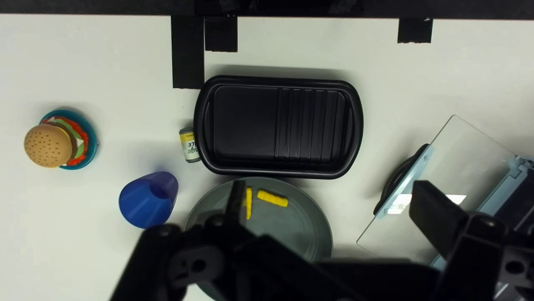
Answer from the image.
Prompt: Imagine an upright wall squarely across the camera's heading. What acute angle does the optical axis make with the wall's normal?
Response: About 75°.

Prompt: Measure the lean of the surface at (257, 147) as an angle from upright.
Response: About 89°.

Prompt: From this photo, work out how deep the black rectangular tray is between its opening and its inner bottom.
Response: About 2.8 centimeters.

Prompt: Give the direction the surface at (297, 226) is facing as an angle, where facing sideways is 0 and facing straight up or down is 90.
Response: About 89°.

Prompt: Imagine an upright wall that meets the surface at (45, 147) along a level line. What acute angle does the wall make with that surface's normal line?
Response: About 9°.

